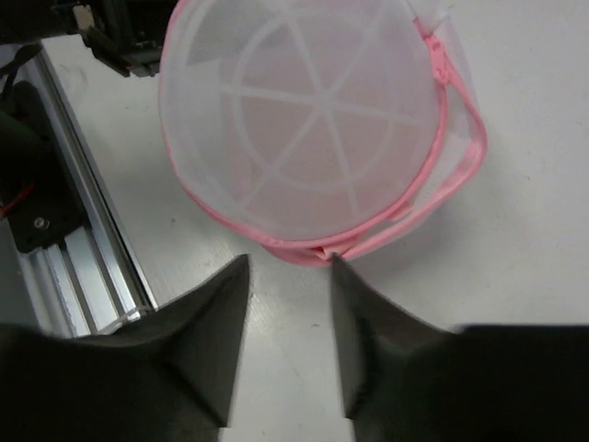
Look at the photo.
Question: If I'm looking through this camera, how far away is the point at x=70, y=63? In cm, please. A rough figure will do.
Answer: 42 centimetres or so.

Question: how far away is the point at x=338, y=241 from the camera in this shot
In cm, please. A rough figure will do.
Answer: Approximately 21 centimetres.

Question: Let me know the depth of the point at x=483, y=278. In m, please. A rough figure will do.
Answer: Around 0.28 metres.

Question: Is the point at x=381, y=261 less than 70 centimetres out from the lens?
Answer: Yes

